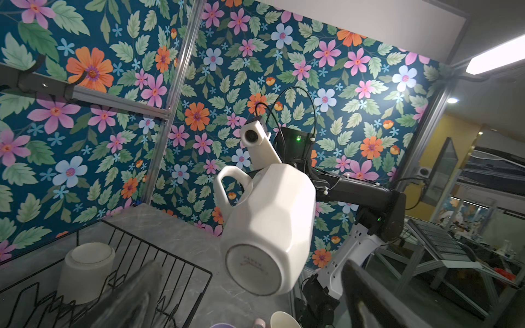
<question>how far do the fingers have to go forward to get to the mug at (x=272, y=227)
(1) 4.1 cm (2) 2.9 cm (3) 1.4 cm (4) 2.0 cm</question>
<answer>(1) 4.1 cm</answer>
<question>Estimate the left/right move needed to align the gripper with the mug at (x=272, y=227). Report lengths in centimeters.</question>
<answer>1.4 cm right</answer>
